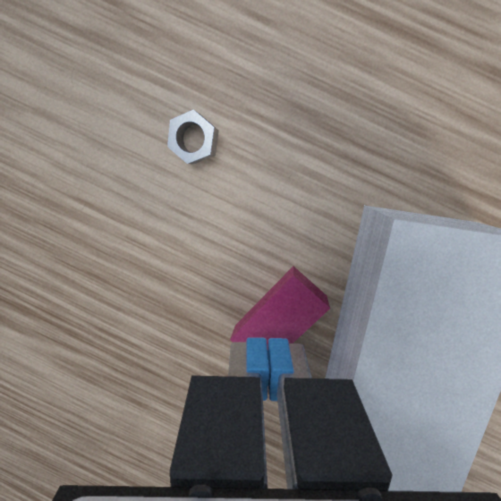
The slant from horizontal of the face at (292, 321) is 0°.
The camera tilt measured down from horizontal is 75°.
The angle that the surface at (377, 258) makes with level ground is 90°.
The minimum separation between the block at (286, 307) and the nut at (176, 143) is 6.4 cm.
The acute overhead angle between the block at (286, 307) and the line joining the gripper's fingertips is 51°.
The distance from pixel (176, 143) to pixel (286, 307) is 8.7 cm.
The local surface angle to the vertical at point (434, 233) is 90°.
